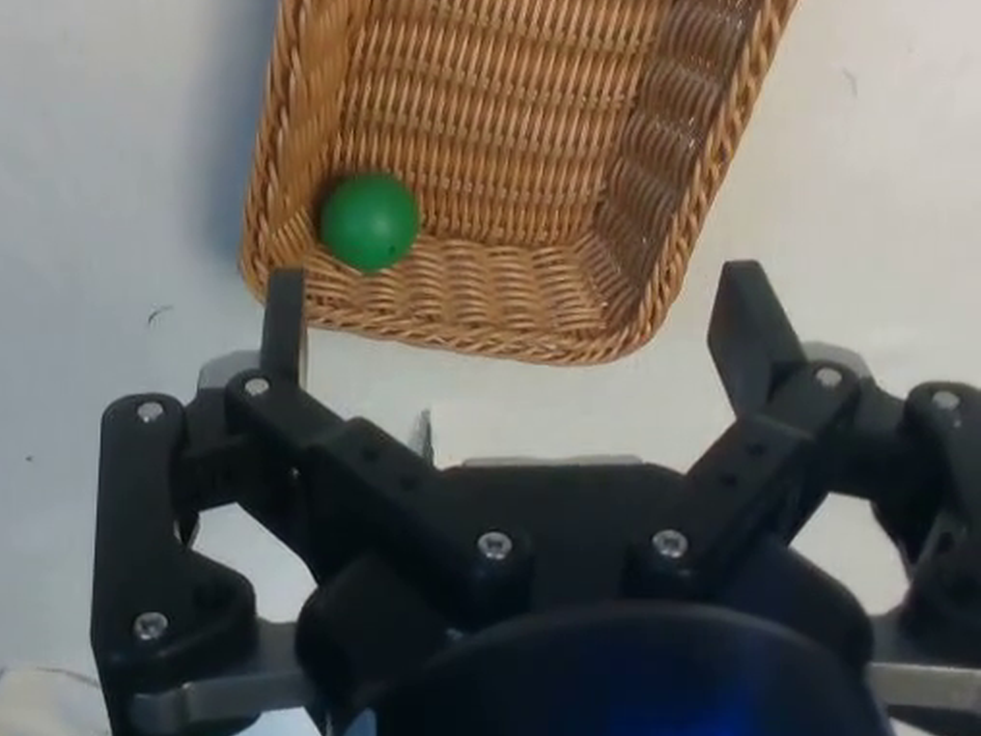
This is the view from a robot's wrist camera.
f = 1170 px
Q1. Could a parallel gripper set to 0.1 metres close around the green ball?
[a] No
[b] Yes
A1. b

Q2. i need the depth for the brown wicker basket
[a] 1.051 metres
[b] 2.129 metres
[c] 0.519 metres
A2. c

